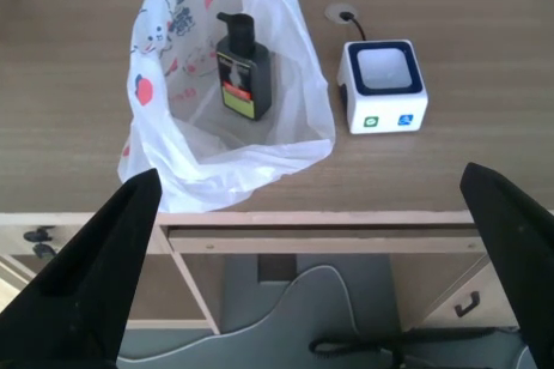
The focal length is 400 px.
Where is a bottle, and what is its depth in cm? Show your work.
Pixel: (242, 53)
Edges: (239, 13), (249, 118)
Size in the image = √((249 − 239)² + (118 − 13)²) = 105 px
Physical size ≈ 13.4 cm
Depth = focal length × physical size ÷ size in the image = 400 × 13.4 ÷ 105 = 51.0 cm
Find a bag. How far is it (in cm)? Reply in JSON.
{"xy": [218, 153], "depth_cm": 41.2}
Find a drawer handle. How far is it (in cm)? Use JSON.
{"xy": [462, 310], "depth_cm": 81.3}
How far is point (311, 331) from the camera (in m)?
1.093
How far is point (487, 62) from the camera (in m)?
0.620
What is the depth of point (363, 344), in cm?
106.9
